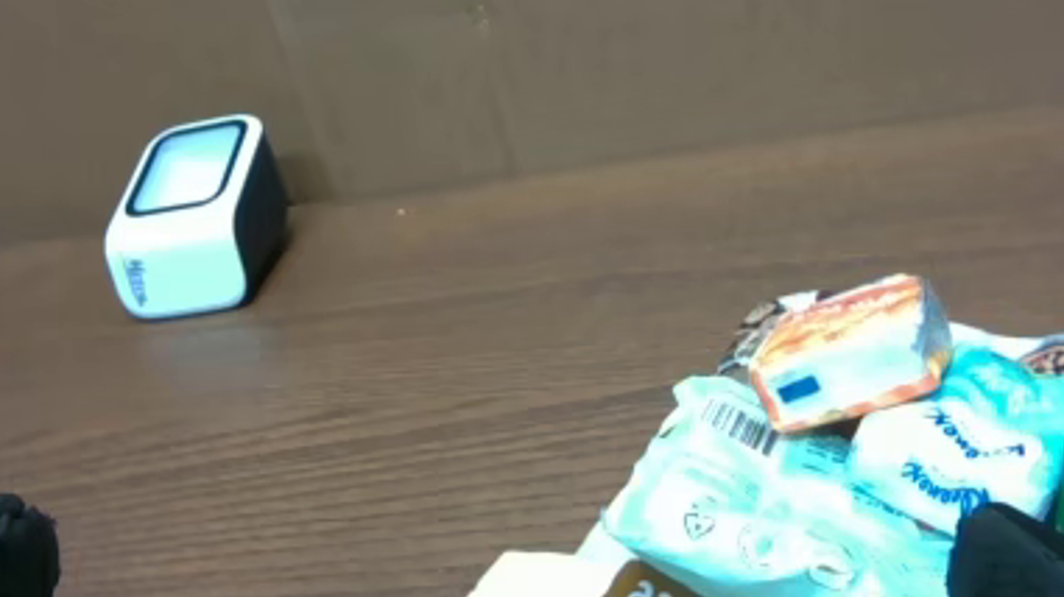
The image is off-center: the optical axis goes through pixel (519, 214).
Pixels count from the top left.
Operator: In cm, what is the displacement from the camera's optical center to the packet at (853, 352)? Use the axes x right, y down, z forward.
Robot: 9.5, 4.0, 25.7
